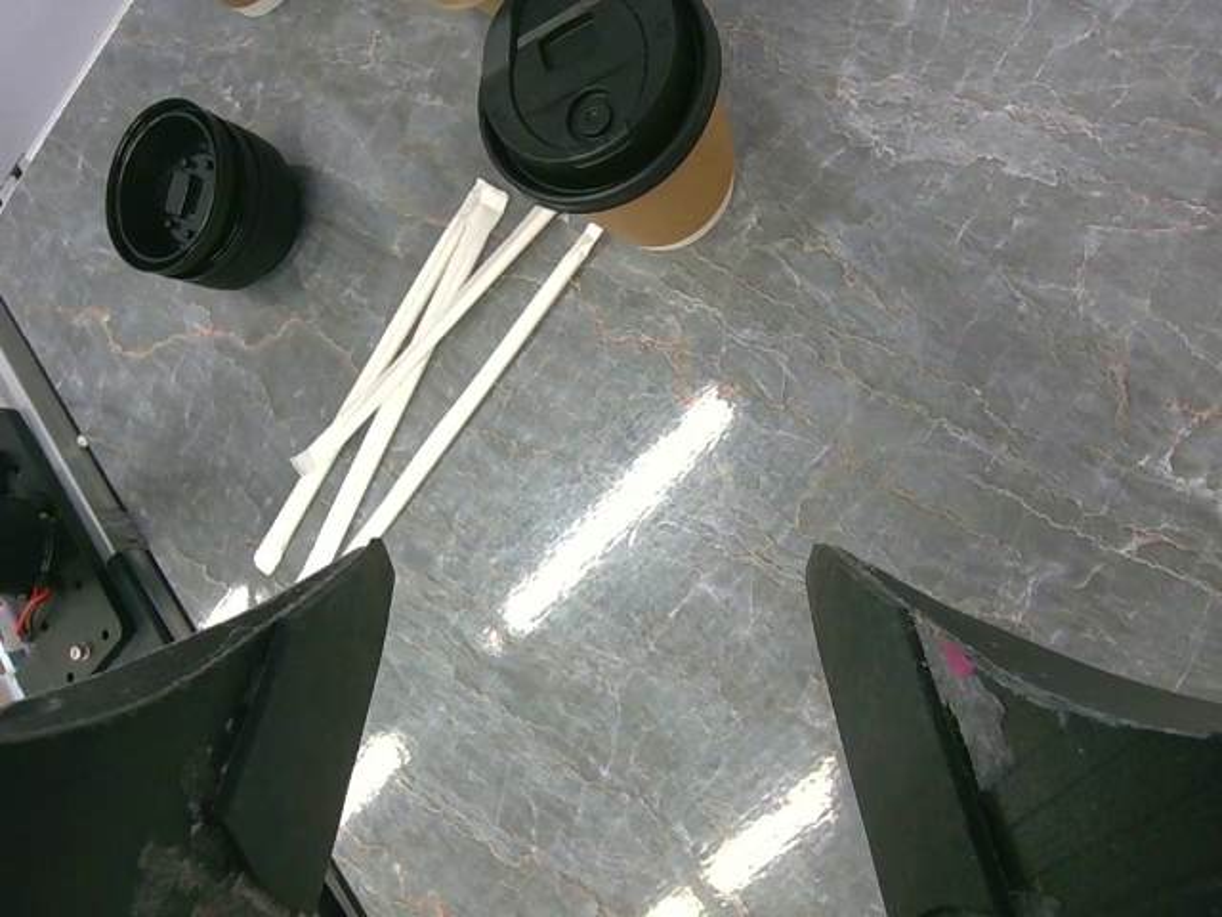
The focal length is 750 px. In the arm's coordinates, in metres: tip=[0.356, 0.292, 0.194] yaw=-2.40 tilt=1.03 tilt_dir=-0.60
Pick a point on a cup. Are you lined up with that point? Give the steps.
Cup: at (201, 195)
Spot straight below the gripper: (751, 557)
Gap right in the image ≈ -0.279 m
Gap up in the image ≈ 0.193 m
Image right, in the arm's axes = (cos(yaw), sin(yaw)) = (cos(-2.40), sin(-2.40)) = (-0.737, -0.675)
Image up, in the arm's axes = (-sin(yaw), cos(yaw)) = (0.675, -0.737)
Move = gap right · image right + gap up · image up = -0.279 · (-0.737, -0.675) + 0.193 · (0.675, -0.737) = (0.336, 0.046) m
Target = tip + move = (0.356, 0.292) + (0.336, 0.046) = (0.692, 0.338) m
Length of the move = √(0.336² + 0.046²) = 0.339 m
Lined up (within 0.02 m)? 0.339 ≥ 0.02, so no
